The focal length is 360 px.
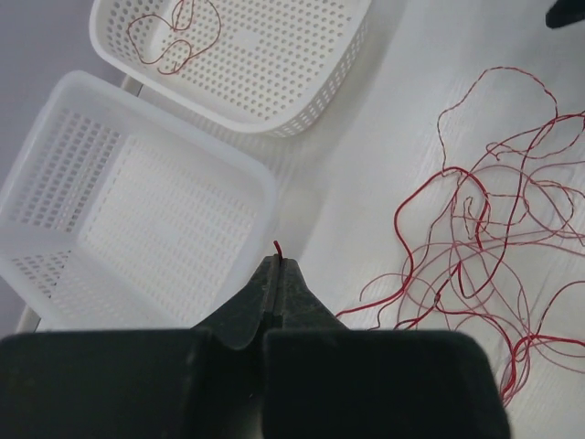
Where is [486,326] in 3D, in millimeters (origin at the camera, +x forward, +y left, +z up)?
(337, -182, -97)

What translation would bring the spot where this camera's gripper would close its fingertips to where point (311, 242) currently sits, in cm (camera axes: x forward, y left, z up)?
(25.8, -2.4, -0.4)

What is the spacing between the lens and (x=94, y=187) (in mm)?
514

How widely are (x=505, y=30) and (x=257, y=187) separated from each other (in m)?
0.303

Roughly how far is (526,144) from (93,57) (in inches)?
21.96

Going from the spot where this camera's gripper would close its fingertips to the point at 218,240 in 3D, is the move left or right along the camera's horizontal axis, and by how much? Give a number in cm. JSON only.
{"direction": "left", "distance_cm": 8.9}

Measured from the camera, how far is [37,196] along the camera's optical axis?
0.467 metres

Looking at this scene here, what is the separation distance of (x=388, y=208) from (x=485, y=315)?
0.457 ft

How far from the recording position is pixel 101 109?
1.518ft

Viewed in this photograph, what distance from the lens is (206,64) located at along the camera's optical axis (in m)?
0.489

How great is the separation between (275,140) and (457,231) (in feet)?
0.761

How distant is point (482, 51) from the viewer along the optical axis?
371mm

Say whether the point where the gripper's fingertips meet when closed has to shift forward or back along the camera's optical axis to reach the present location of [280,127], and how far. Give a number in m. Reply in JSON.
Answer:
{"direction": "forward", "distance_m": 0.200}

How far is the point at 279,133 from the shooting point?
396 millimetres

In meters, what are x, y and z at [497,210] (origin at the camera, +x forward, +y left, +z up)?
(0.347, -0.198, 0.013)

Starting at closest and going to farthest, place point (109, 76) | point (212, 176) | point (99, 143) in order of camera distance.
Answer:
point (212, 176)
point (99, 143)
point (109, 76)

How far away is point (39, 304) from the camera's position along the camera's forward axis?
398 millimetres

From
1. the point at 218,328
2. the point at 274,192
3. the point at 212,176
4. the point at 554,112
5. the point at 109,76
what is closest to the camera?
the point at 218,328

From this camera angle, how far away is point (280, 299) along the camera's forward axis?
97mm

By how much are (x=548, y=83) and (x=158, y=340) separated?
17.06 inches

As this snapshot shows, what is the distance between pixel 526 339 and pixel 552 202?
0.130 metres

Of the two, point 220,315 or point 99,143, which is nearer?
point 220,315

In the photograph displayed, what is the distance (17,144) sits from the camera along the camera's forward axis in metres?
0.464

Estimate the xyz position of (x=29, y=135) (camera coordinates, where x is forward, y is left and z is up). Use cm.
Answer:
(44.2, 33.2, 11.1)

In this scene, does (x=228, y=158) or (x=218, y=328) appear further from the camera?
(x=228, y=158)

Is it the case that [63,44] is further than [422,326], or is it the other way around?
[63,44]

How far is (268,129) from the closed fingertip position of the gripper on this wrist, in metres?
0.229
